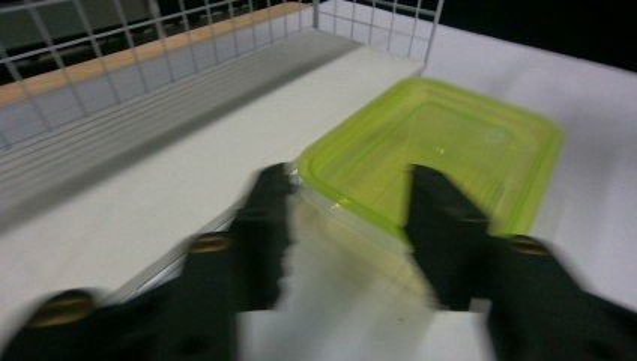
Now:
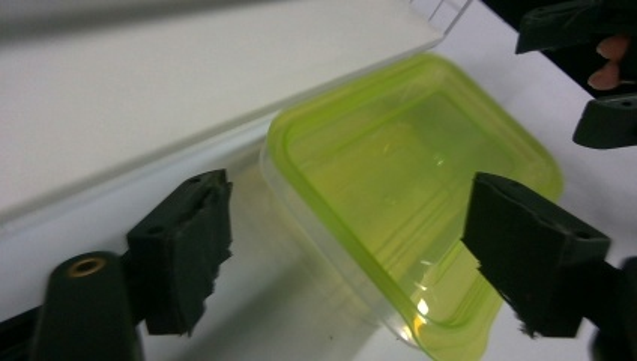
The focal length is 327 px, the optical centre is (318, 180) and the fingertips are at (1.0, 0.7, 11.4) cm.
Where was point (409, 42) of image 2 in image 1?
[397, 77]
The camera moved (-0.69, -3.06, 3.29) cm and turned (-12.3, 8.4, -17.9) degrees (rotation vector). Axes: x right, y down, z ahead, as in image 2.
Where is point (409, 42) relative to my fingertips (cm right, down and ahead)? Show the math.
Same point in image 1: (397, 77)
Lens distortion: small
Without the rotation = (397, 77) rotated by (12.3, -8.4, 17.9) degrees = (393, 24)
Parallax in y = 24 - 42 = -18 px
Pixels from centre = 24 - 180 = -156 px
Depth = (focal length × move down - pixels from centre × move ahead) / parallax = (327 × (-3.06) - (-156) × 3.29) / (-18) = (-1000.62 - (-513.24)) / (-18) = -487.38 / (-18) = 27.1 cm
Right of the camera = (x - centre x) × depth / focal length = (409 - 318) × 27.1 / 327 = 7.5 cm
Down from the camera = (y - centre y) × depth / focal length = (42 - 180) × 27.1 / 327 = -11.4 cm
From the fingertips = (right, down, depth) - fingertips = (7.5, -11.4, 27.1) - (1.0, 0.7, 11.4) = (6.5, -12.1, 15.7) cm
Between the fingers? no
